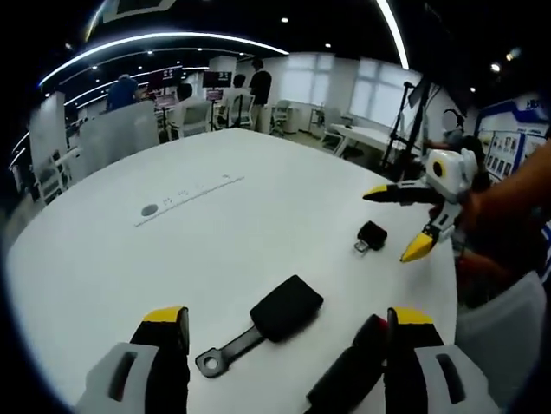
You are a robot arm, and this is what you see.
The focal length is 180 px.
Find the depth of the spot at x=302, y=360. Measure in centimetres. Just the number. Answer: 14.3
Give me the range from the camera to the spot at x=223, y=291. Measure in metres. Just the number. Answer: 0.208
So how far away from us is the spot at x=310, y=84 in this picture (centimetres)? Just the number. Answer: 367.9
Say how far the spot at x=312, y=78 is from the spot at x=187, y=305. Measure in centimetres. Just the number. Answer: 481.5
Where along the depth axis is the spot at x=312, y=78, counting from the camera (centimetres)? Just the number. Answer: 359.8
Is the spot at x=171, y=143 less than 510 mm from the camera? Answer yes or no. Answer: no
